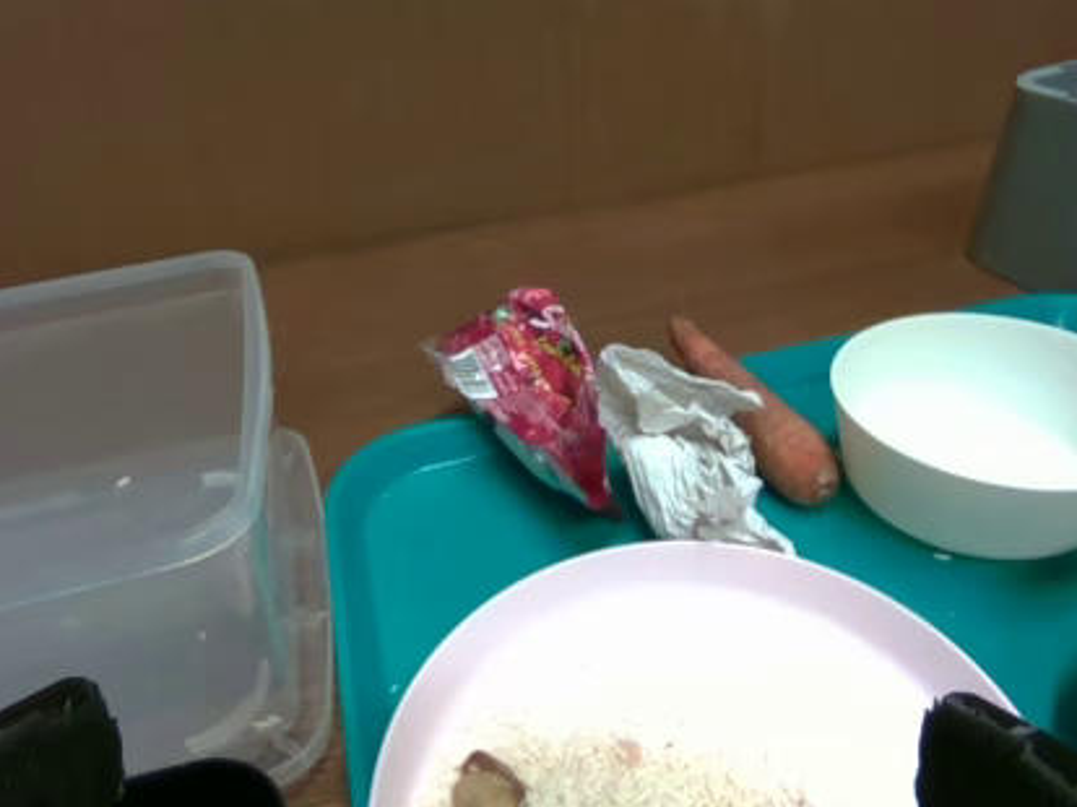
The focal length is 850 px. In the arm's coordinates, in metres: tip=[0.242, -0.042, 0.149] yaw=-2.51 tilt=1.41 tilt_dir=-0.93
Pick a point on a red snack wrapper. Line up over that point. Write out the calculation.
Red snack wrapper: pixel (513, 360)
Going straight down, the gripper lands: below the picture
Gap right in the picture ≈ -0.010 m
Gap up in the picture ≈ 0.276 m
Picture right, in the arm's axes = (cos(yaw), sin(yaw)) = (cos(-2.51), sin(-2.51)) = (-0.807, -0.590)
Picture up, in the arm's axes = (-sin(yaw), cos(yaw)) = (0.590, -0.807)
Move = gap right × picture right + gap up × picture up = -0.010 × (-0.807, -0.590) + 0.276 × (0.590, -0.807) = (0.171, -0.217) m
New position = tip + move = (0.242, -0.042) + (0.171, -0.217) = (0.413, -0.259) m
Length of the move = √(0.171² + (-0.217)²) = 0.276 m
Already lined up (within 0.02 m)? 0.276 ≥ 0.02, so no
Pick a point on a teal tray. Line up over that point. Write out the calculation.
Teal tray: pixel (451, 524)
Going straight down, the gripper lands: below the picture
Gap right in the picture ≈ -0.039 m
Gap up in the picture ≈ 0.208 m
Picture right, in the arm's axes = (cos(yaw), sin(yaw)) = (cos(-2.51), sin(-2.51)) = (-0.807, -0.590)
Picture up, in the arm's axes = (-sin(yaw), cos(yaw)) = (0.590, -0.807)
Move = gap right × picture right + gap up × picture up = -0.039 × (-0.807, -0.590) + 0.208 × (0.590, -0.807) = (0.154, -0.145) m
New position = tip + move = (0.242, -0.042) + (0.154, -0.145) = (0.396, -0.187) m
Length of the move = √(0.154² + (-0.145)²) = 0.212 m
Already lined up (within 0.02 m)? 0.212 ≥ 0.02, so no
